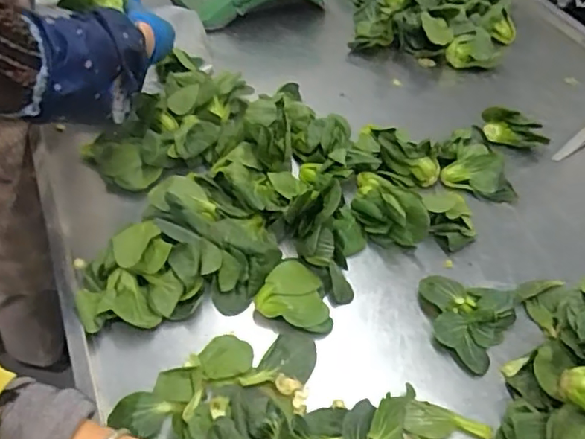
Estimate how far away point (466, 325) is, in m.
0.68
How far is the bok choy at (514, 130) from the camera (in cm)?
93.2
